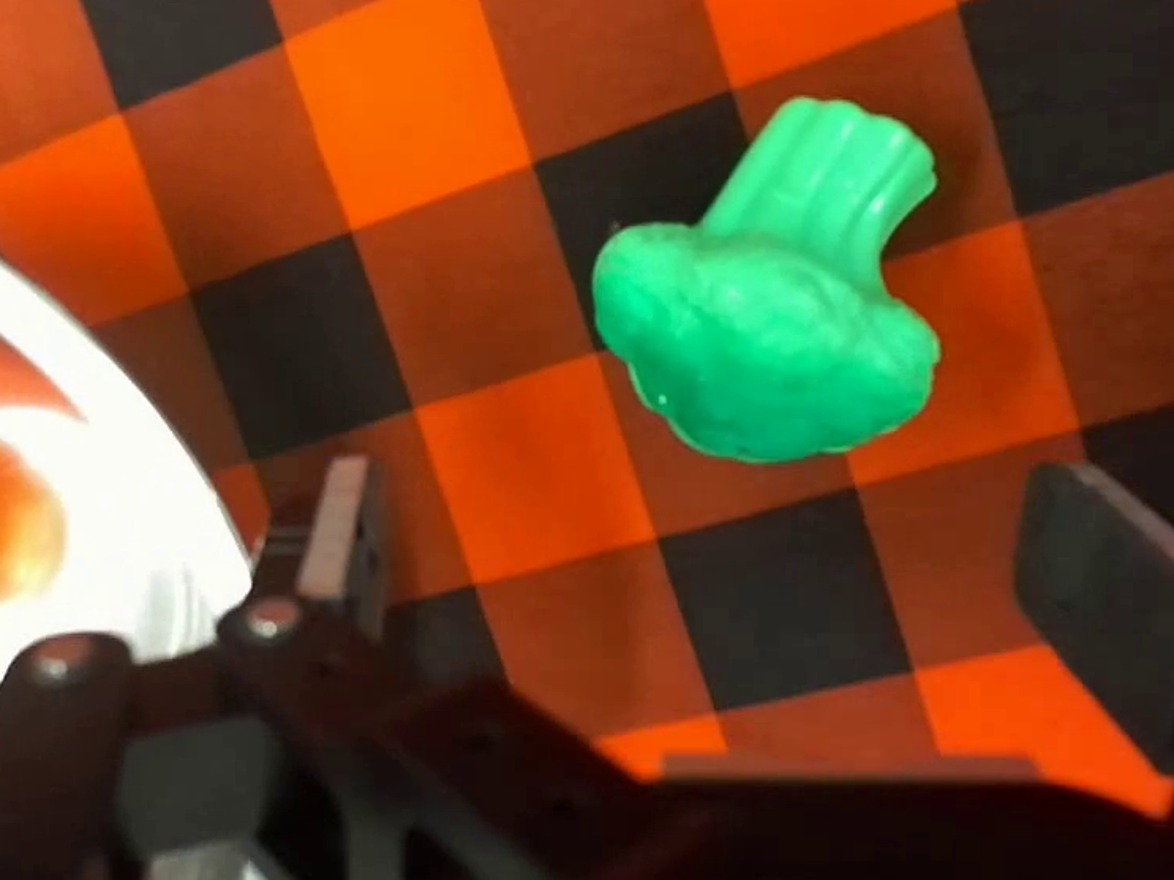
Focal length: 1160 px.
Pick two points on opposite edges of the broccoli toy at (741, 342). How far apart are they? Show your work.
Actual size ≈ 5.3 cm
Edges: (653, 410), (900, 220)
Size in pixels = √((900 - 653)² + (410 - 220)²) = 312 px
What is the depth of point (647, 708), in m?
0.248
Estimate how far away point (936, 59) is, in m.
0.207
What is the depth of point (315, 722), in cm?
10.2
